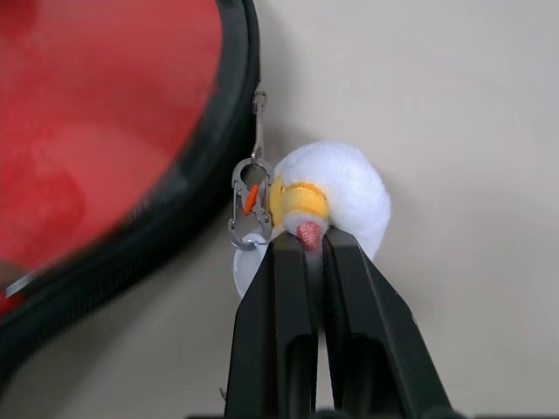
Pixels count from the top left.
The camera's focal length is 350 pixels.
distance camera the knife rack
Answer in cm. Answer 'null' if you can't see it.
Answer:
null
Where in the image can you see a white plush charm? Answer 'null' if you can't see it.
Answer:
(336, 196)
